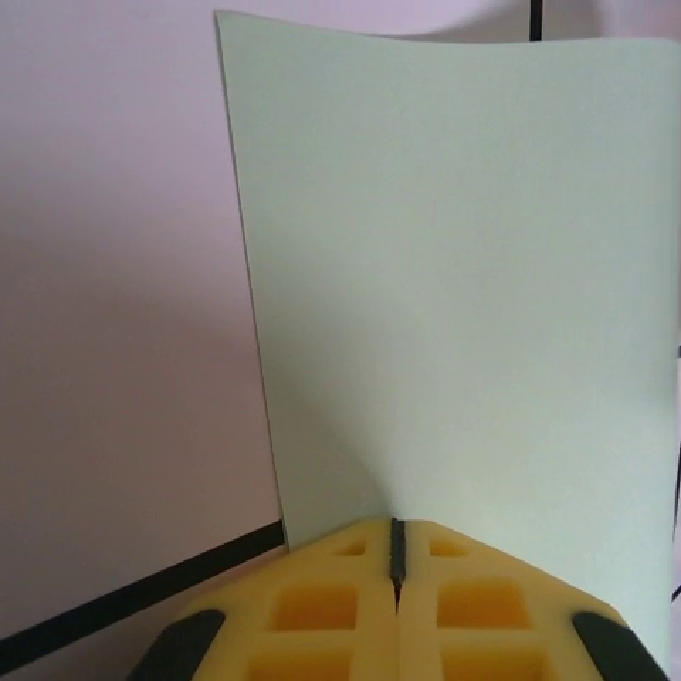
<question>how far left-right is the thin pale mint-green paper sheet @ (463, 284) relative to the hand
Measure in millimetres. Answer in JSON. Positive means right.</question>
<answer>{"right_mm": 12}</answer>
